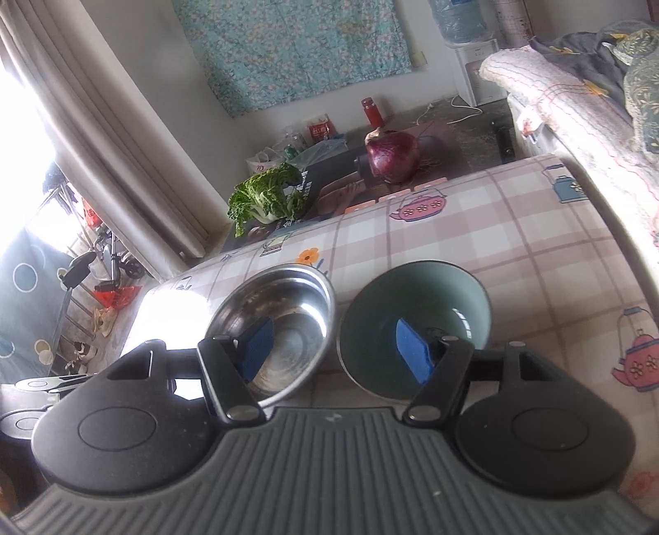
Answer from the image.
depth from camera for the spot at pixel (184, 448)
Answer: Approximately 41 millimeters.
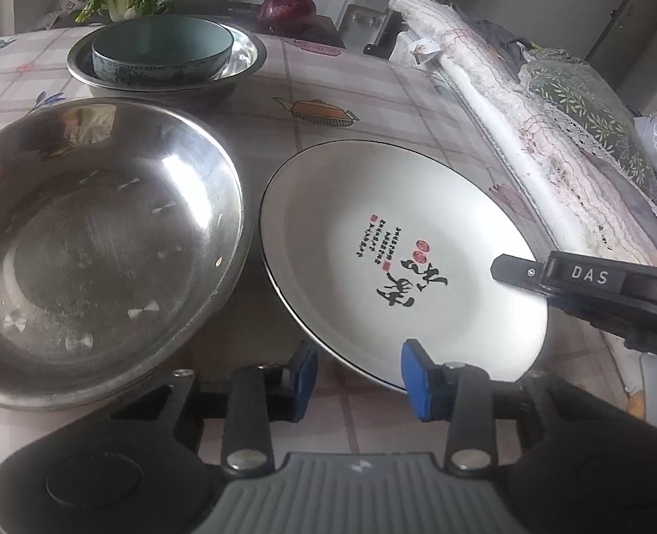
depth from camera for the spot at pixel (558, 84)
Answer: Approximately 416 millimeters.
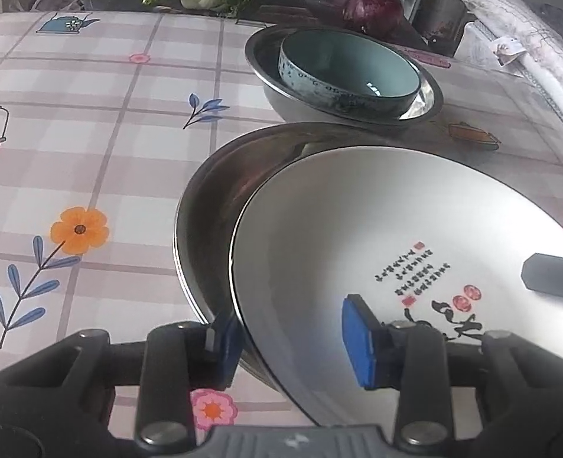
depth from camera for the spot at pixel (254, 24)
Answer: Approximately 479 millimeters.
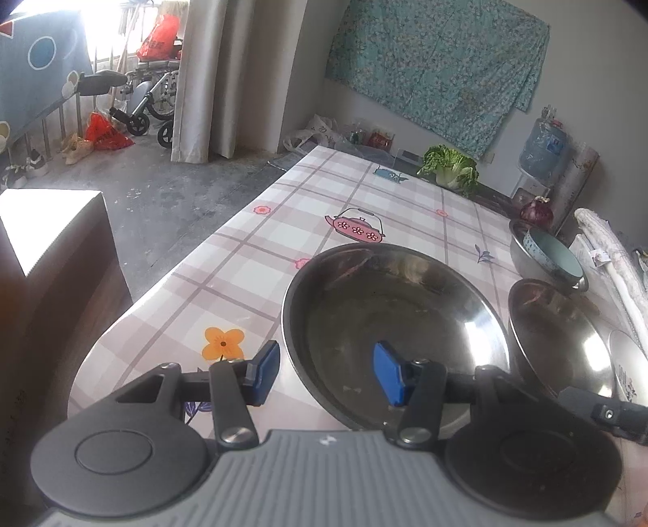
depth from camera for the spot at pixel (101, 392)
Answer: Approximately 151 millimeters.
